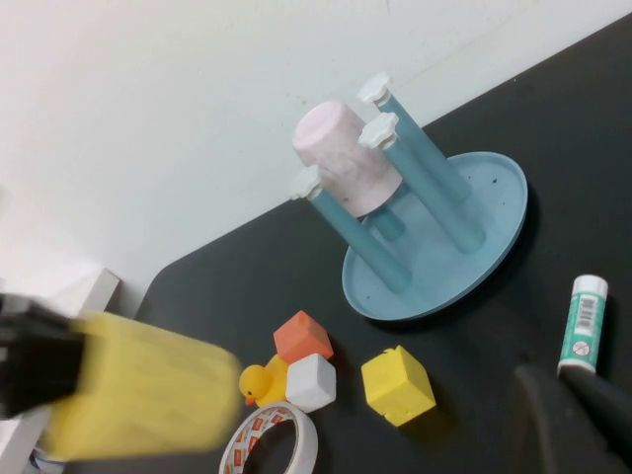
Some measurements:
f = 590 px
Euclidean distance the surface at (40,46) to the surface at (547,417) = 77.1 cm
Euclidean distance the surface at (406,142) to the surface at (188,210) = 48.6 cm
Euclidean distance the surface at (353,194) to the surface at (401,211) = 10.1 cm
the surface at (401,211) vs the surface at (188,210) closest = the surface at (401,211)
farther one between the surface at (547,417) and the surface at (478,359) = the surface at (478,359)
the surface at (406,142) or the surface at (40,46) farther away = the surface at (40,46)
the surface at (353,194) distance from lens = 49.2 cm
